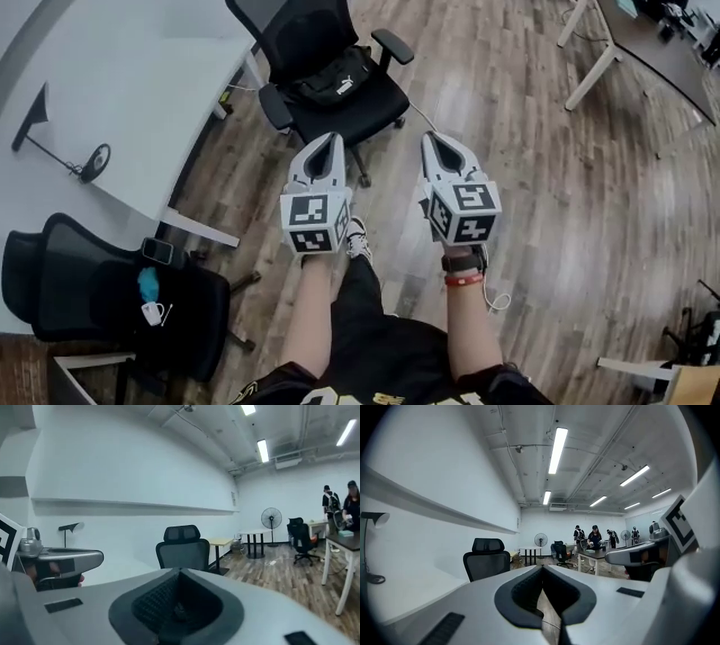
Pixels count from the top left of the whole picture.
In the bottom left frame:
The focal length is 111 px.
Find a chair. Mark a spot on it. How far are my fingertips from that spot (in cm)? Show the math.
Where the fingertips would meet: pixel (172, 567), depth ≈ 10.7 cm
Chair: pixel (183, 546), depth ≈ 104.6 cm
Ahead = object depth - fingertip depth = 104.6 - 10.7 = 93.9 cm
Right of the fingertips ≈ 4.2 cm
Down from the fingertips ≈ 24.8 cm
Total distance = sqrt(ahead^2 + right^2 + down^2) = sqrt(93.9^2 + 4.2^2 + 24.8^2) = 97.2 cm
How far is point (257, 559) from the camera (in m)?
2.467
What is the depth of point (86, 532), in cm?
96.5
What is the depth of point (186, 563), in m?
0.998
